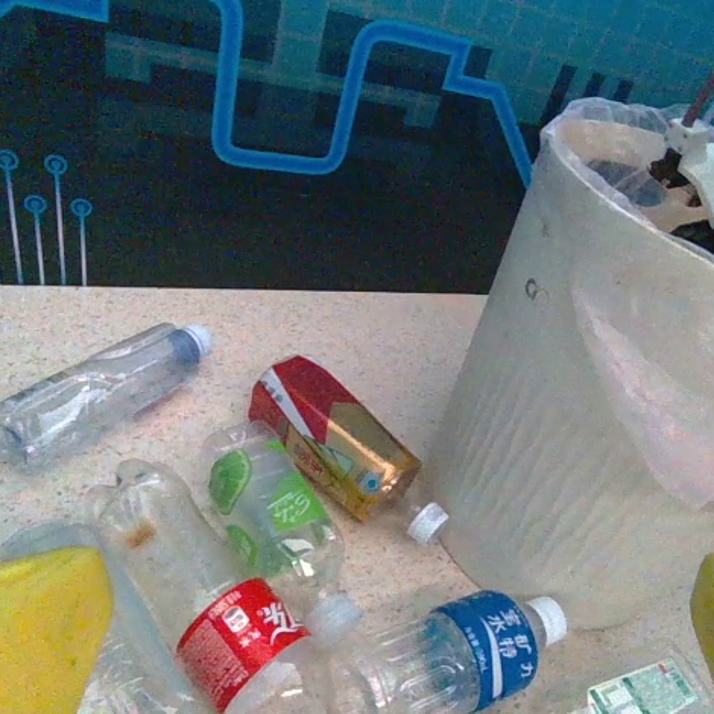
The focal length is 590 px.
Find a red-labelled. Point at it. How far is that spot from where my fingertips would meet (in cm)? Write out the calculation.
Where the fingertips would meet: at (399, 581), depth: about 9.3 cm
Red-labelled: at (248, 638), depth: about 31.4 cm
Ahead = object depth - fingertip depth = 31.4 - 9.3 = 22.1 cm
Right of the fingertips: about -7.8 cm
Down from the fingertips: about 11.3 cm
Straight-line distance = sqrt(ahead^2 + right^2 + down^2) = sqrt(22.1^2 + (-7.8)^2 + 11.3^2) = 26.0 cm
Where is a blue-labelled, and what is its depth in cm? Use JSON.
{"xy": [491, 646], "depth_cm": 34.8}
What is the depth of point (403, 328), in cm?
68.8
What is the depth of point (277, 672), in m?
0.314
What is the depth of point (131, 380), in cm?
45.6
